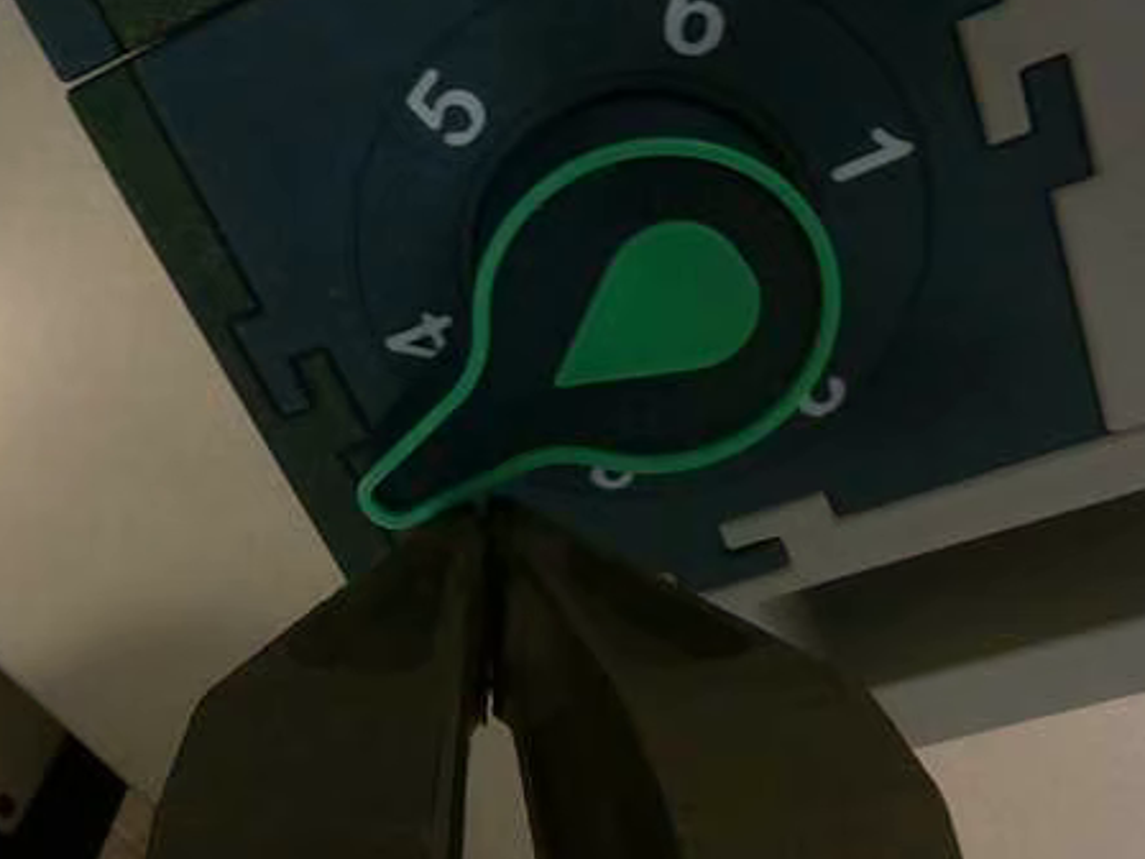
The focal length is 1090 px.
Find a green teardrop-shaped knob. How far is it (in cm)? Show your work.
Position in the image: (676, 302)
Edges: (586, 309), (759, 285)
Size in the image = √((759 − 586)² + (309 − 285)²) = 175 px
True size ≈ 1.9 cm
Depth = focal length × true size ÷ size in the image = 1090 × 1.9 ÷ 175 = 11.8 cm
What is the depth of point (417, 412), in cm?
15.5
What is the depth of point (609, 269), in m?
0.124
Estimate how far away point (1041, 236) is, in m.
0.136
